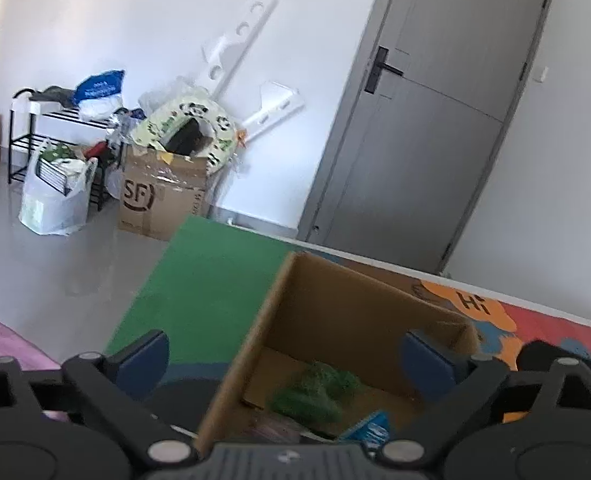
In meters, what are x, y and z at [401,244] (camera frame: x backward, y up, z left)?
(-2.161, -0.023, -0.585)

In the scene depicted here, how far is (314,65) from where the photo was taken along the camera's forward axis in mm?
1731

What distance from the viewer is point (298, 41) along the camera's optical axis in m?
1.681

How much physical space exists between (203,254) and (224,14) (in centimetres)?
158.0

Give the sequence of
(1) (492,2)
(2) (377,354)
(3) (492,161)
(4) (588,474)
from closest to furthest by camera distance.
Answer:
(4) (588,474)
(2) (377,354)
(1) (492,2)
(3) (492,161)

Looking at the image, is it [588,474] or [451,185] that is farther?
[451,185]

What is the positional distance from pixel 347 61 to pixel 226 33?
1.889 feet

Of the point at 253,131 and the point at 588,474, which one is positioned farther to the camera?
the point at 253,131

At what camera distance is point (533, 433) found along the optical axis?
0.058 m

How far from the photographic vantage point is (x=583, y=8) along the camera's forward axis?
1246 millimetres

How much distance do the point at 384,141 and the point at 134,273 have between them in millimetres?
1306

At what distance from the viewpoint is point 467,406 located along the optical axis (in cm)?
7.3

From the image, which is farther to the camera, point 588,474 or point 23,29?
point 23,29

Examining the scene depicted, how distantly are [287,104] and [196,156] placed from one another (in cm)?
48.0

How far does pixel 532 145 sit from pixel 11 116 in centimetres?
257.3

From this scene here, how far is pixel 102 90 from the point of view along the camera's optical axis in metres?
1.661

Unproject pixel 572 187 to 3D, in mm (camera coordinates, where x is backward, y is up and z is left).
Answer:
(-1280, 203, -1082)

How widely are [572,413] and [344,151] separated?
1.929 metres

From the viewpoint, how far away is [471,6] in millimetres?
1577

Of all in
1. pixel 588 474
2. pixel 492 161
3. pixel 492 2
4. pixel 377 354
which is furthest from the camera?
pixel 492 161

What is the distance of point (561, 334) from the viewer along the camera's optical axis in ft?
1.841

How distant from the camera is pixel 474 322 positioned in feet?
1.681

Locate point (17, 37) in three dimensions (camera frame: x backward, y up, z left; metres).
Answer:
(-1.594, 1.117, 1.524)
